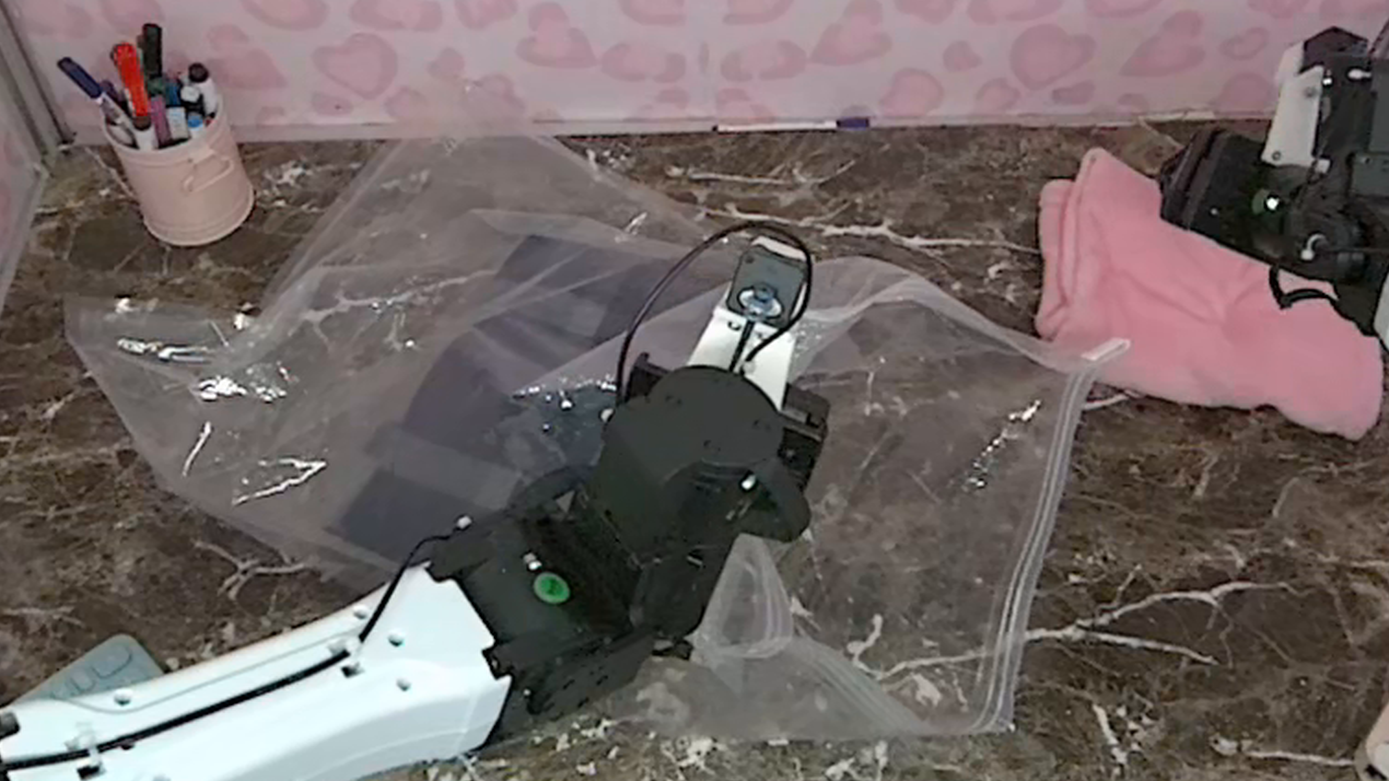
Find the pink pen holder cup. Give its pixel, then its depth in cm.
(201, 186), 110.4 cm
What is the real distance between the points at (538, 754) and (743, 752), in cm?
13.1
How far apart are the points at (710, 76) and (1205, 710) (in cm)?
64.4
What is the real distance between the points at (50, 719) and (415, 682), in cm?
12.7
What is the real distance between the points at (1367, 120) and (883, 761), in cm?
48.1
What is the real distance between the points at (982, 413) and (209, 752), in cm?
71.2
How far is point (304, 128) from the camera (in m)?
1.270
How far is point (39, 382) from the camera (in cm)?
107.7
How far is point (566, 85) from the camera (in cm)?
123.9
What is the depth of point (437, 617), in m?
0.545
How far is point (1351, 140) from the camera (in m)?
0.747
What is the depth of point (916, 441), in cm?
103.6
